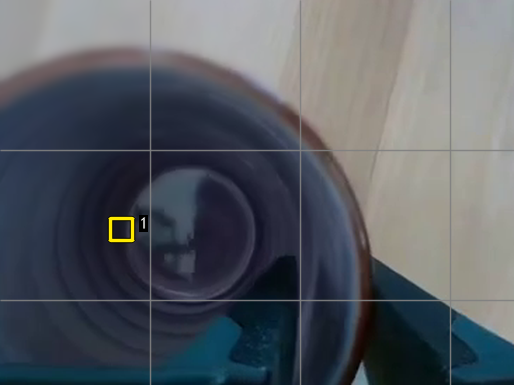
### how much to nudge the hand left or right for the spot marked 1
7.0cm to the left.

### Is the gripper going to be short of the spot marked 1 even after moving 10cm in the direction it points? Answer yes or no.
No.

